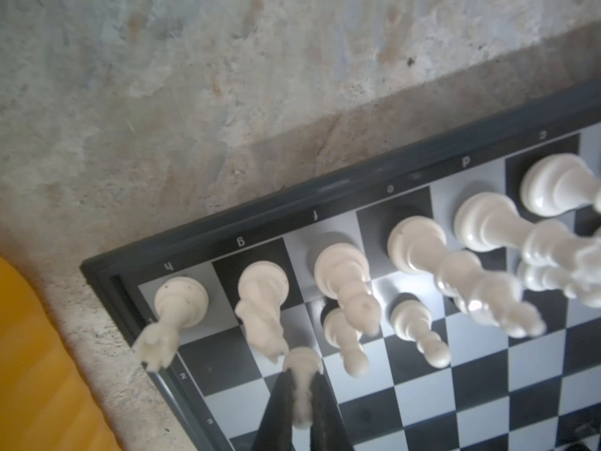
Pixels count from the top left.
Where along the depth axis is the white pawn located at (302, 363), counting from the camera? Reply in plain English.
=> The white pawn located at (302, 363) sits about 9.1 cm away.
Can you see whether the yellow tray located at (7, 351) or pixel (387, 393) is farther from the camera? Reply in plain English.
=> pixel (387, 393)
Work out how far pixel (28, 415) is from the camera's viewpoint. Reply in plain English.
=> I'd say 8.7 cm.
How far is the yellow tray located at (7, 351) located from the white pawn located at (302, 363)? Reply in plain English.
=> Best guess: 10.7 cm.
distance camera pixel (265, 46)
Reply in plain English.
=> Roughly 9.2 cm from the viewpoint.
